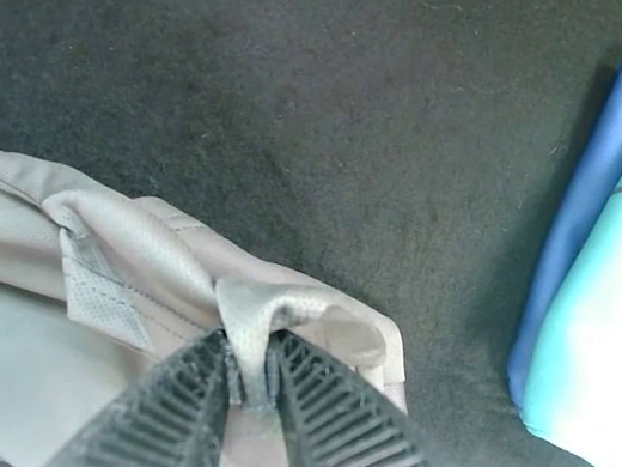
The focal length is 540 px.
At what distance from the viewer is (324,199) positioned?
23.6cm

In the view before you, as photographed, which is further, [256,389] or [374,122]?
[374,122]

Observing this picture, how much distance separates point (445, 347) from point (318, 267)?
0.067 m

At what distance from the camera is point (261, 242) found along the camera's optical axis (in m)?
0.235

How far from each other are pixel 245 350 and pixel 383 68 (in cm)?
16.7

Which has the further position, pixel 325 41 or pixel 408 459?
pixel 325 41

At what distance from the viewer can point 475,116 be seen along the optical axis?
0.240 m

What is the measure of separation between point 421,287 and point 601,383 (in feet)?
0.245

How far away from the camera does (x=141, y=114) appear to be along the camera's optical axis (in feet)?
0.746

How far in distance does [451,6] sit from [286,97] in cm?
8.0

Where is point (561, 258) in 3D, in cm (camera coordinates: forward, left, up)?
(23.4, -10.4, -1.0)

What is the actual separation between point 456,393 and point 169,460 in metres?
0.195

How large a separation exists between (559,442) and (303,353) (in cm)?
14.7

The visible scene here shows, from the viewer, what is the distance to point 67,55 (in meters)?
0.224

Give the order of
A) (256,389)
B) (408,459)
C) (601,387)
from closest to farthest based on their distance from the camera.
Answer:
(408,459), (256,389), (601,387)

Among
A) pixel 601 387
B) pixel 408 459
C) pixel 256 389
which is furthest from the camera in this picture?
pixel 601 387

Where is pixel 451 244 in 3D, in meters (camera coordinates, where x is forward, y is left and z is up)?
(0.242, -0.061, -0.005)

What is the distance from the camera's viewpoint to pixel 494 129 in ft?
0.791

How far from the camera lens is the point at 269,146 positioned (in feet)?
0.764

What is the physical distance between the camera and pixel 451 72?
0.781 feet

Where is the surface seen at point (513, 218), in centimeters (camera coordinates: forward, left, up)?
(24.4, -8.8, 0.6)

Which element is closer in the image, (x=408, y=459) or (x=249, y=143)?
(x=408, y=459)

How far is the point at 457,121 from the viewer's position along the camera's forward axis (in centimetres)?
23.9
